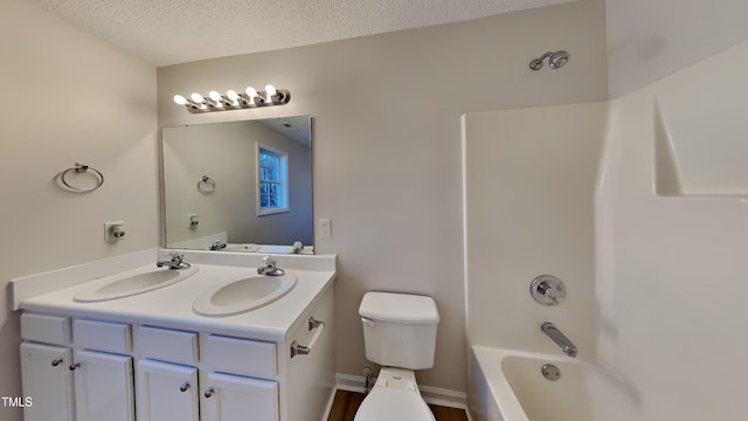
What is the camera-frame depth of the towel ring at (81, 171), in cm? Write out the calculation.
Edge pixels: (56, 174), (102, 185)
Real size across the line of sight ~ 26.0 cm
Size in the image = sqrt((102 - 56)**2 + (185 - 174)**2) = 47 px
Focal length ~ 240 px
Depth = focal length * real size / size in the image = 240 * 26.0 / 47 = 132.8 cm
